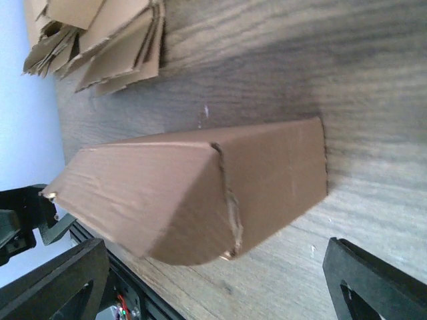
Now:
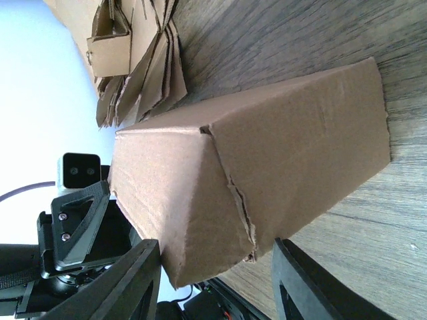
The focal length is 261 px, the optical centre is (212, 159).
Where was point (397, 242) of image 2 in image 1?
[303, 243]
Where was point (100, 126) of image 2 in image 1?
[25, 71]
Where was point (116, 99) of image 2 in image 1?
[61, 50]
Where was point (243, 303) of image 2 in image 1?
[142, 287]
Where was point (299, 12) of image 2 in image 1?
[287, 49]
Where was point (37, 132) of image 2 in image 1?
out of view
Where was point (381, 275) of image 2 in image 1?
[283, 268]
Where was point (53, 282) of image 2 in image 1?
out of view
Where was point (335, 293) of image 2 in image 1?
on the gripper
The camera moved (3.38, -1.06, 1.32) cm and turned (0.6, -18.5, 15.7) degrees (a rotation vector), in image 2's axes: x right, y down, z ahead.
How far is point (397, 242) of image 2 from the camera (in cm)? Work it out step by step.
In image 1: (303, 243)
Lens distortion: small
With the camera's turn undone = (303, 243) rotated by (-0.6, 18.5, -15.7) degrees = (440, 217)
Parallax in x = 440 − 397 = 43 px
Pixels from centre = 440 − 212 = 228 px
Depth = (focal length × move right − pixels from centre × move ahead) ÷ parallax = (261 × 3.38 − 228 × 1.32) ÷ 43 = (882.18 − 300.96) ÷ 43 = 581.22 ÷ 43 = 13.5 cm
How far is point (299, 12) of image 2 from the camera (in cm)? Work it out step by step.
In image 1: (287, 49)
Lens distortion: small
With the camera's turn undone = (287, 49) rotated by (-0.6, 18.5, -15.7) degrees = (350, 6)
Parallax in x = 350 − 299 = 51 px
Pixels from centre = 350 − 212 = 138 px
Depth = (focal length × move right − pixels from centre × move ahead) ÷ parallax = (261 × 3.38 − 138 × 1.32) ÷ 51 = (882.18 − 182.16) ÷ 51 = 700.02 ÷ 51 = 13.7 cm
